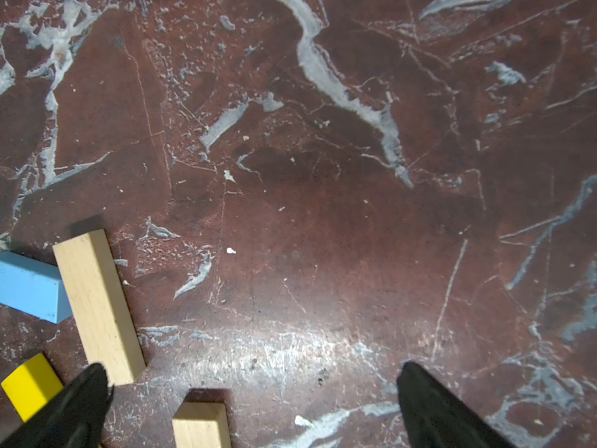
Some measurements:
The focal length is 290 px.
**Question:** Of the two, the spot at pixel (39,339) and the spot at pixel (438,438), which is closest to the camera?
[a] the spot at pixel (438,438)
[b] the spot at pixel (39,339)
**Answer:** [a] the spot at pixel (438,438)

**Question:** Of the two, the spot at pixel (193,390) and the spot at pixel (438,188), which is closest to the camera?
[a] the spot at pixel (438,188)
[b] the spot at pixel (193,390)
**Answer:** [a] the spot at pixel (438,188)

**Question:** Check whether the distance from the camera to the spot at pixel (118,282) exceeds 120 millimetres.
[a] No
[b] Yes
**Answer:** [b] Yes

